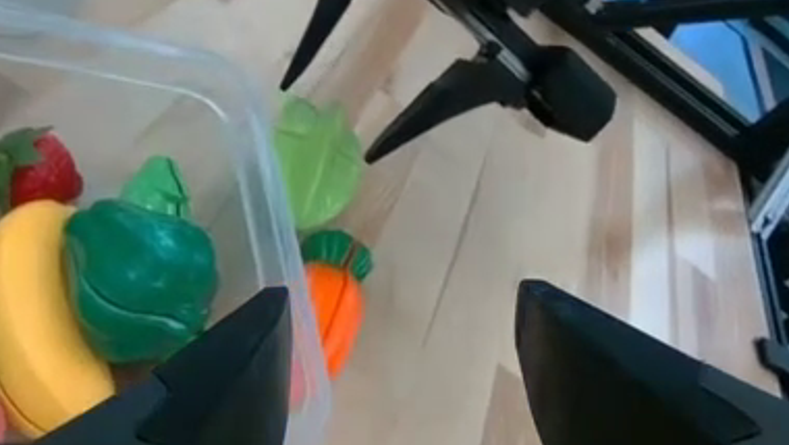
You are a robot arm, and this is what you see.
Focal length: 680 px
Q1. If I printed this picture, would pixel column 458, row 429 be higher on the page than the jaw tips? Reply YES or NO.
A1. NO

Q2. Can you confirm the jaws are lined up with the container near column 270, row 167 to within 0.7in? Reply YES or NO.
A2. NO

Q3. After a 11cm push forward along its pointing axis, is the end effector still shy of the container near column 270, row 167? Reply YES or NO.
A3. YES

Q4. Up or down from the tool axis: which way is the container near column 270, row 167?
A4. down

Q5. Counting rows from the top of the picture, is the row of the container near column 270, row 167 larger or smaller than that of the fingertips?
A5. smaller

